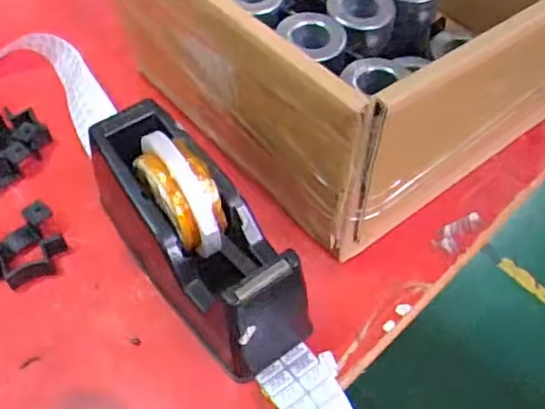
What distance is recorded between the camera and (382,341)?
446mm

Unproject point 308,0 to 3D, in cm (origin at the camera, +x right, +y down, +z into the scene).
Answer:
(3.3, -18.7, 55.7)

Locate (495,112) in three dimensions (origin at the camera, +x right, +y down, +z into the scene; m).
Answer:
(0.166, -0.068, 0.451)

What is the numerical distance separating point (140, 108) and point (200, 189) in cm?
10.0

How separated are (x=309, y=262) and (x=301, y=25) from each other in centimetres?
20.6

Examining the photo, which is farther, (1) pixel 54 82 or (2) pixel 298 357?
(1) pixel 54 82

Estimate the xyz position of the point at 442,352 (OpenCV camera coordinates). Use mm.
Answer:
(418, 364, 1495)

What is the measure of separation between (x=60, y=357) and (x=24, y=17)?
16.31 inches

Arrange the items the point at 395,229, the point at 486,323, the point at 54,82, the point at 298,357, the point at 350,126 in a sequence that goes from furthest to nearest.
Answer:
the point at 486,323
the point at 54,82
the point at 395,229
the point at 298,357
the point at 350,126

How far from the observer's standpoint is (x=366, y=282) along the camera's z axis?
1.564ft

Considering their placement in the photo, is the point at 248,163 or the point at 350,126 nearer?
the point at 350,126

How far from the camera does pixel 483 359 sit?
58.29 inches

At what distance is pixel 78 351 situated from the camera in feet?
1.45

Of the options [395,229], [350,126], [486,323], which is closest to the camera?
[350,126]

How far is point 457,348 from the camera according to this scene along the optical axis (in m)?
1.48

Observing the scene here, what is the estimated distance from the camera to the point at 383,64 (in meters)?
0.49

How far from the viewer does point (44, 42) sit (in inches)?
23.80

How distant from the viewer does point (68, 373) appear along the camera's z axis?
43.4 centimetres

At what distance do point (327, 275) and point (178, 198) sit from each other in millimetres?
143

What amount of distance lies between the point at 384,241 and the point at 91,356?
24.1 centimetres

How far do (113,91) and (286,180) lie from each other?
23.4cm

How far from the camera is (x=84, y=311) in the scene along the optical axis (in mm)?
462

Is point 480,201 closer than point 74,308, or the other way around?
point 74,308
